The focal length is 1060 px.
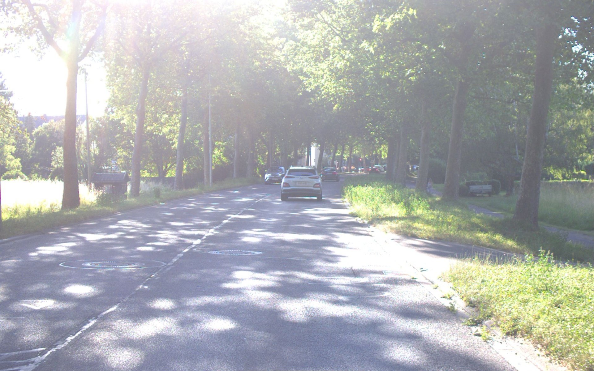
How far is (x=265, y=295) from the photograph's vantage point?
41.5 feet

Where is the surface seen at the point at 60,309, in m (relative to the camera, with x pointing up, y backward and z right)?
(-1.34, -11.17, -2.47)

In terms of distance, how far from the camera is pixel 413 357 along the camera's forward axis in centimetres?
858

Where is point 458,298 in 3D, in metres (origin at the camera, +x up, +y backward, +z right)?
(-1.36, -12.40, 1.92)

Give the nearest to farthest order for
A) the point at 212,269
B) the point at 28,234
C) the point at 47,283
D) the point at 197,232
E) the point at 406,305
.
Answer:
the point at 406,305, the point at 47,283, the point at 212,269, the point at 28,234, the point at 197,232

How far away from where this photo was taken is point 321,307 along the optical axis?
1173 centimetres

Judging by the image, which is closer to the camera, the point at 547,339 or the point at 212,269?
the point at 547,339

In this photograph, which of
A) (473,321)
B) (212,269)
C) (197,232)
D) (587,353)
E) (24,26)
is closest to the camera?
(587,353)

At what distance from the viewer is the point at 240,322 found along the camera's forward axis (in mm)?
10453

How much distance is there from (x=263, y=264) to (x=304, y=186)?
29.2 meters

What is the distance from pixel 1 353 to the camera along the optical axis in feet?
28.5

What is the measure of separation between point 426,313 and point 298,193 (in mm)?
34643

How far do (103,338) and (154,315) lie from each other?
1.49 m

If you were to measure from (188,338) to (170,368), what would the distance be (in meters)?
1.48

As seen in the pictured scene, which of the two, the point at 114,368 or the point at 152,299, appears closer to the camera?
the point at 114,368

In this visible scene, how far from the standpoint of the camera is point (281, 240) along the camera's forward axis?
2176 cm

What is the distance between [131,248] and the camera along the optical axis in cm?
1953

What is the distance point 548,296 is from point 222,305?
351 centimetres

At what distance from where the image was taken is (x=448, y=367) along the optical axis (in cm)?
825

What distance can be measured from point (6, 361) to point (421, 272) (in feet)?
28.6

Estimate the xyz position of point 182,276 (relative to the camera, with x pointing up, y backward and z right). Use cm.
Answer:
(-130, -1452, -153)

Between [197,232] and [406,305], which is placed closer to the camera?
[406,305]

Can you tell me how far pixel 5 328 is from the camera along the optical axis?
32.6 feet
